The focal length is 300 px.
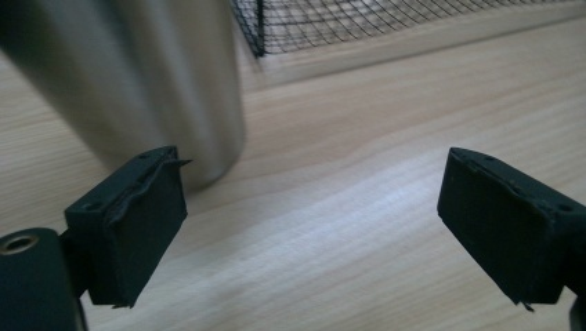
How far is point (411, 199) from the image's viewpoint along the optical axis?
0.585ft

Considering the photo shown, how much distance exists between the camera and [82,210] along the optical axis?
6.2 centimetres

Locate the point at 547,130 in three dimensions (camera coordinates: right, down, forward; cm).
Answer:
(18.2, -2.5, 21.3)

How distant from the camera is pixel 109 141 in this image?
5.06 inches

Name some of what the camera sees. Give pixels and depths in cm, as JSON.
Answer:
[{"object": "basket", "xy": [387, 21], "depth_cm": 27.2}]

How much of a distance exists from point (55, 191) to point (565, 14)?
1.493 ft

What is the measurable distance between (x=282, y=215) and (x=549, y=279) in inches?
4.77

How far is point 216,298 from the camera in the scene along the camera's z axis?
14.4 centimetres

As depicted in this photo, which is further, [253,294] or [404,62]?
[404,62]

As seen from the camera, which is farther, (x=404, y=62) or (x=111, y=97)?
(x=404, y=62)

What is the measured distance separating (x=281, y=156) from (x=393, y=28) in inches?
6.75

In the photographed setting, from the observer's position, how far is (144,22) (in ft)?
0.299

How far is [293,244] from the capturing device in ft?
0.525

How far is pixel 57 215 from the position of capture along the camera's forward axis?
161mm

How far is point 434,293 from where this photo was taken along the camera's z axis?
0.151 metres

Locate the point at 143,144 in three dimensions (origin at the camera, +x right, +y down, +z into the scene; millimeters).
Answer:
(-66, -10, 131)

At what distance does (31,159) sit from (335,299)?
0.194 metres

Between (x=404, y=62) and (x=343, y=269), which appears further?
(x=404, y=62)
